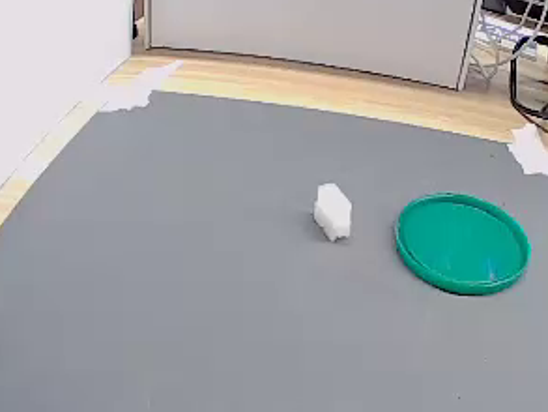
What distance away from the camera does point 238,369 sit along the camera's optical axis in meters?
0.238

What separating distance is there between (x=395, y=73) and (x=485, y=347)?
0.325 m

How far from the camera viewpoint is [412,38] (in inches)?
18.54

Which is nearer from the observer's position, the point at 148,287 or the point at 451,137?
the point at 148,287

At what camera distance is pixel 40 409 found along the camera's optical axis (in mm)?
207

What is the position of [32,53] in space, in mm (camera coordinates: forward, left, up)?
(353, 201, 121)

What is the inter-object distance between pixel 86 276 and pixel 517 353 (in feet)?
0.784

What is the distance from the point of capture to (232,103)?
0.445m

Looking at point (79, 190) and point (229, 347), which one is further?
point (79, 190)

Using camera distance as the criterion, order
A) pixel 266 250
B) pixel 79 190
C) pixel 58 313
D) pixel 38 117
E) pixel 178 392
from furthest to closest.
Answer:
1. pixel 38 117
2. pixel 79 190
3. pixel 266 250
4. pixel 58 313
5. pixel 178 392

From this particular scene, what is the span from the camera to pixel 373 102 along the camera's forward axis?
45.8 cm

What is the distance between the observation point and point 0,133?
33.4cm

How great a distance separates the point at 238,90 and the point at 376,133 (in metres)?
0.133

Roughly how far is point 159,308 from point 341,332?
9.4cm

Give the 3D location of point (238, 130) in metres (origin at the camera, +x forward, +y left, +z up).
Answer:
(0.408, 0.028, 0.058)

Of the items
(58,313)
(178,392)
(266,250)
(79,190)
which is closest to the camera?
(178,392)

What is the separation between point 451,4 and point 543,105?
151 mm

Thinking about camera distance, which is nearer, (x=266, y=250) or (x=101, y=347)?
(x=101, y=347)

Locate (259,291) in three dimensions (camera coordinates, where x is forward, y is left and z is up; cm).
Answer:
(28.0, 0.8, -4.5)

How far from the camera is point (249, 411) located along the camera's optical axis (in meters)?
0.220

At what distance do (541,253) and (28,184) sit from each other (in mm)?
364

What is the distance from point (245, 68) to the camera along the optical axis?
19.97 inches

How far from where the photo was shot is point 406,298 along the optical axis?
0.904 feet
